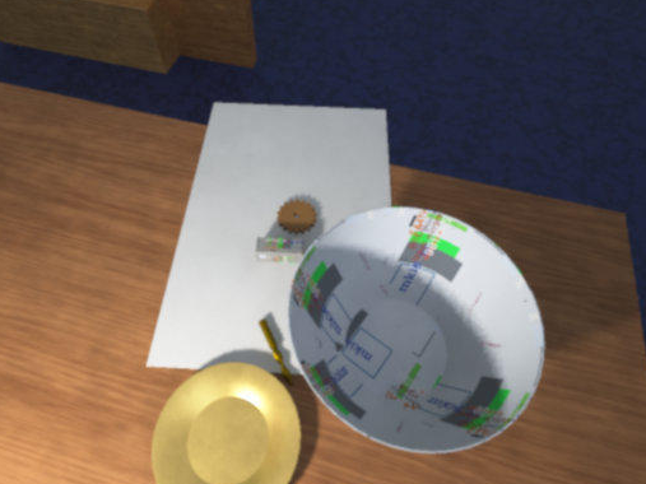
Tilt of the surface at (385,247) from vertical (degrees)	30
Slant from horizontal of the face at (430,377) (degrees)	0
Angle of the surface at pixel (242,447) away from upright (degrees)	90
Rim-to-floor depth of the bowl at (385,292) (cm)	11
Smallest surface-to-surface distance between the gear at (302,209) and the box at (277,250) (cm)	2
